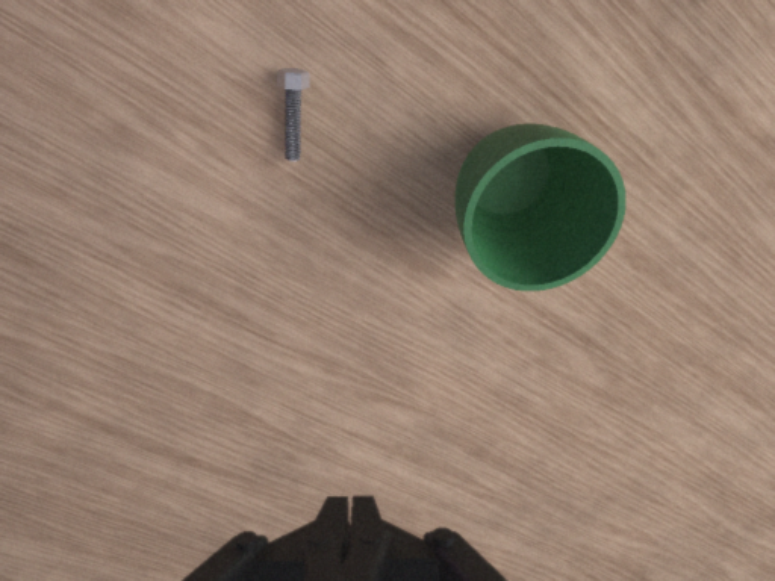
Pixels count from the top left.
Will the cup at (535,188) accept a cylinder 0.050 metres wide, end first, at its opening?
Yes.
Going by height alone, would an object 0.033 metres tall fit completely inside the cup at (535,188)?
Yes.
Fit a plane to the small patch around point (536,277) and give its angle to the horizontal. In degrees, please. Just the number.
87
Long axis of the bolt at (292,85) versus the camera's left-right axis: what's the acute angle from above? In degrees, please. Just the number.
85
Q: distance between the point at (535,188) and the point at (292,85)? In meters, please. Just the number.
0.170
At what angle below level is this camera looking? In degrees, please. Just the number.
59
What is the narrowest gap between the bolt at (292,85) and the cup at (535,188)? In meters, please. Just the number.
0.095
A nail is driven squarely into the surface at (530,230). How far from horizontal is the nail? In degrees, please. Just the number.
18
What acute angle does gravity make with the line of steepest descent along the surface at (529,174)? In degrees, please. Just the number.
90
